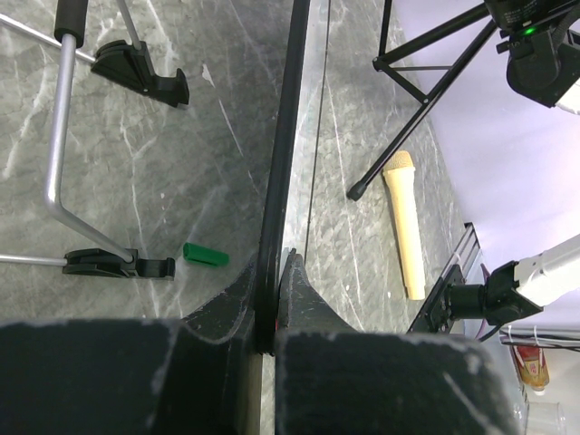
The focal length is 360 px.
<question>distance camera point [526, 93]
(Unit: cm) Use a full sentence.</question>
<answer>From the lens, point [526, 93] is about 37.5 centimeters away.</answer>
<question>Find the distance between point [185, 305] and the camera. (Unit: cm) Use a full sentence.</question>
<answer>The camera is separated from point [185, 305] by 28.6 centimeters.</answer>
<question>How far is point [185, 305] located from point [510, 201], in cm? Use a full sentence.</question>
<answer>distance from point [185, 305] to point [510, 201] is roughly 80.3 centimeters</answer>
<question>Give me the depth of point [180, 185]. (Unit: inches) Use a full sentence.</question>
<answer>From where the picture was taken, point [180, 185] is about 11.9 inches away.</answer>
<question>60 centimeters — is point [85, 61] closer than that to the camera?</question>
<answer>Yep</answer>
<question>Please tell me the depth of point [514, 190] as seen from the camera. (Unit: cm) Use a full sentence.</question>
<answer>Seen from the camera, point [514, 190] lies at a depth of 80.0 centimeters.</answer>
